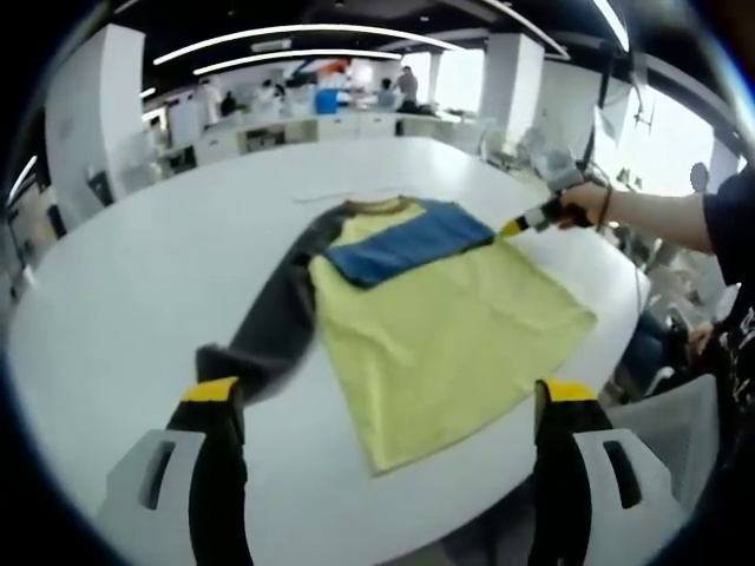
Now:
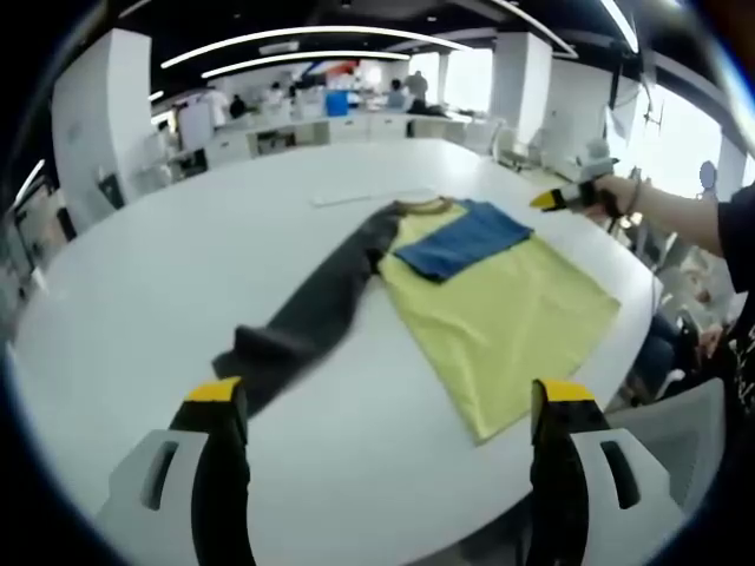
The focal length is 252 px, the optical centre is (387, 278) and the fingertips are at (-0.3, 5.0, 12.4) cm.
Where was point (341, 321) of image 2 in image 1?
[301, 327]
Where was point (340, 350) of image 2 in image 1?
[304, 358]
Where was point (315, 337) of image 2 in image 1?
[285, 344]
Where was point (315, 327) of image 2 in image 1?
[278, 335]
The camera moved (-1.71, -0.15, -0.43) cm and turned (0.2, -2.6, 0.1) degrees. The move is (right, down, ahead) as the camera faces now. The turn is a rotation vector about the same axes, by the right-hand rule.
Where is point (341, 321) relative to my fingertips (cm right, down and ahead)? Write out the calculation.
In image 1: (301, 327)
Lens distortion: too large to triangulate
Estimated depth ≈ 27.5 cm
Right of the camera = (x - centre x) × depth / focal length = (341 - 387) × 27.5 / 252 = -5.0 cm
Down from the camera = (y - centre y) × depth / focal length = (321 - 278) × 27.5 / 252 = 4.7 cm
Offset = (right, down, depth) - fingertips = (-5.0, 4.7, 27.5) - (-0.3, 5.0, 12.4) = (-4.7, -0.3, 15.1) cm
Between the fingers? no
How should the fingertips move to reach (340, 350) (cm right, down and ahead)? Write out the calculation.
In image 1: (304, 358)
Lens distortion: too large to triangulate
Estimated depth ≈ 25.5 cm
Right of the camera ≈ -4.9 cm
Down from the camera ≈ 7.7 cm
Offset = (right, down, depth) - fingertips = (-4.9, 7.7, 25.5) - (-0.3, 5.0, 12.4) = (-4.6, 2.7, 13.1) cm
Between the fingers? no
